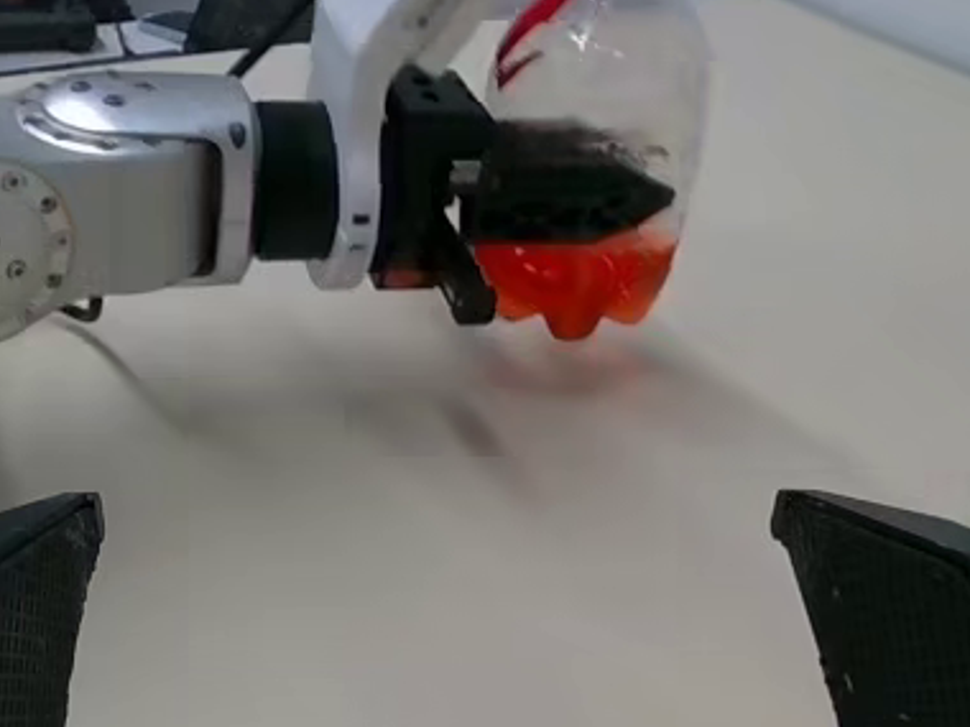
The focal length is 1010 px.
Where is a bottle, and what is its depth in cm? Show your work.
Position in the image: (603, 52)
Opposite edges: (491, 87), (705, 100)
Size in the image = sqrt((705 - 491)^2 + (100 - 87)^2) = 214 px
Physical size: about 6.8 cm
Distance = focal length * physical size / size in the image = 1010 * 6.8 / 214 = 32.1 cm
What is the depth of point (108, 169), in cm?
26.6
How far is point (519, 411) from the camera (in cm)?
37.0
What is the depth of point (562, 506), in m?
0.33
